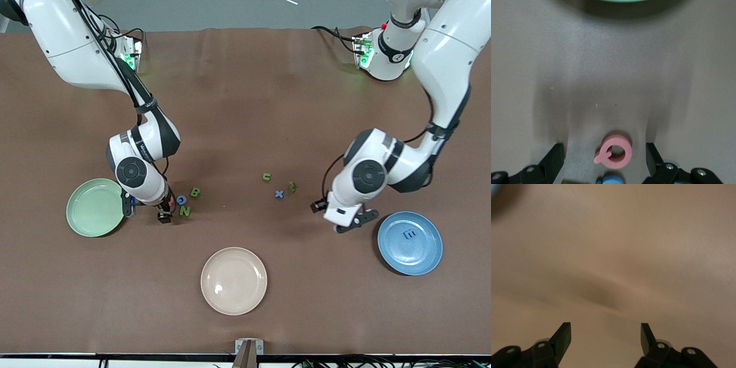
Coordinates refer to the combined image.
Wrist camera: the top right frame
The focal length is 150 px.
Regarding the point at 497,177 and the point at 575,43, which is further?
the point at 575,43

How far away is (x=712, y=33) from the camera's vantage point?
0.474 ft

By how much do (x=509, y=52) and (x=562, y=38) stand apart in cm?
5.0

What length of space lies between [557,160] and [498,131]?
66 millimetres

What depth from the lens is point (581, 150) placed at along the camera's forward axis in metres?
0.150

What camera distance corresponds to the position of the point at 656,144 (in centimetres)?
15.5

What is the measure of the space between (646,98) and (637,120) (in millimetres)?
24

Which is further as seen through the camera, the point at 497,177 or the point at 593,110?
the point at 593,110

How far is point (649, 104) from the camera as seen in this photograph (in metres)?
0.149

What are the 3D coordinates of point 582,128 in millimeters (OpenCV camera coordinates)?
(-32, 35, 147)

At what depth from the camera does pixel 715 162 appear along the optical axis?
0.531 ft

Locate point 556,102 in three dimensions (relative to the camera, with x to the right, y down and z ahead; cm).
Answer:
(-5.6, 1.0, 14.3)

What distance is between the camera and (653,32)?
0.458 ft

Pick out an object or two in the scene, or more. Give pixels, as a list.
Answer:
- pink ring-shaped letter [614, 152]

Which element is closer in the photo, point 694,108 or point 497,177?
point 497,177

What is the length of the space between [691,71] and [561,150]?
0.494 feet

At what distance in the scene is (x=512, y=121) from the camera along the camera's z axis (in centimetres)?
14.2

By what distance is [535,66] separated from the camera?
0.137 m
